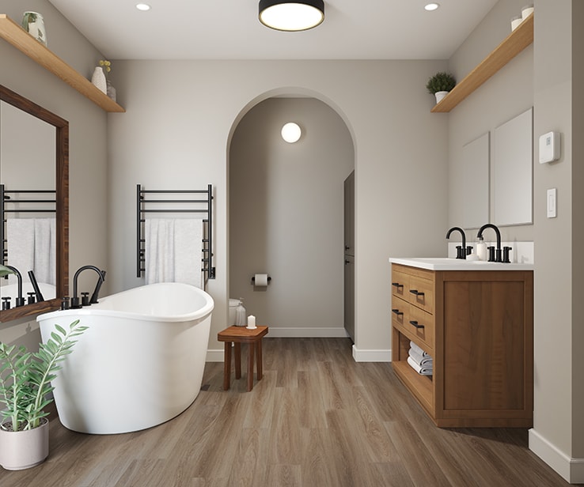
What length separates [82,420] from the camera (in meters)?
2.64

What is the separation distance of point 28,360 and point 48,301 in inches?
15.1

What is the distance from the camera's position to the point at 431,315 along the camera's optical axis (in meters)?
2.82

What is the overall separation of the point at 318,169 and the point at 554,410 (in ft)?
12.4

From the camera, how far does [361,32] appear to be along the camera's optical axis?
3791mm

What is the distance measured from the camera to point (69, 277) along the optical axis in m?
3.60

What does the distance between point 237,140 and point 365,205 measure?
1.90 meters

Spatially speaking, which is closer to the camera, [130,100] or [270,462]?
[270,462]

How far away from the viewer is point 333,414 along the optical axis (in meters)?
3.02

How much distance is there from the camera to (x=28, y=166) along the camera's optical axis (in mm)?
2982

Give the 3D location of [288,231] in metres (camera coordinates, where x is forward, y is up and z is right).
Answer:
(5.56, 0.14, -0.04)

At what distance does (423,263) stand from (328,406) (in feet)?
3.60

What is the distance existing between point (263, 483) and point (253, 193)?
3.77 meters

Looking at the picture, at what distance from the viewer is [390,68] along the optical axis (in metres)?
4.40

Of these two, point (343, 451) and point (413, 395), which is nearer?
point (343, 451)

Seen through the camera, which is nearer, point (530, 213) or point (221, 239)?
point (530, 213)

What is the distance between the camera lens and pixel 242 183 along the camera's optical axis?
5.55m

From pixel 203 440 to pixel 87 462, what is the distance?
0.57 metres

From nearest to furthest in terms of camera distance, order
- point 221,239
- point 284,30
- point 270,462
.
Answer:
point 270,462 < point 284,30 < point 221,239

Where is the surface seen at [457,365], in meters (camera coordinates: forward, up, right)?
(2.74, -0.67, 0.91)

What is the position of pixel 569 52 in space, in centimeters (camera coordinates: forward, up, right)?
(213, 82, 119)

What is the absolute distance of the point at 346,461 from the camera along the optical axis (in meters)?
2.37

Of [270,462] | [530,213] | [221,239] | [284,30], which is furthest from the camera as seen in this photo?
[221,239]
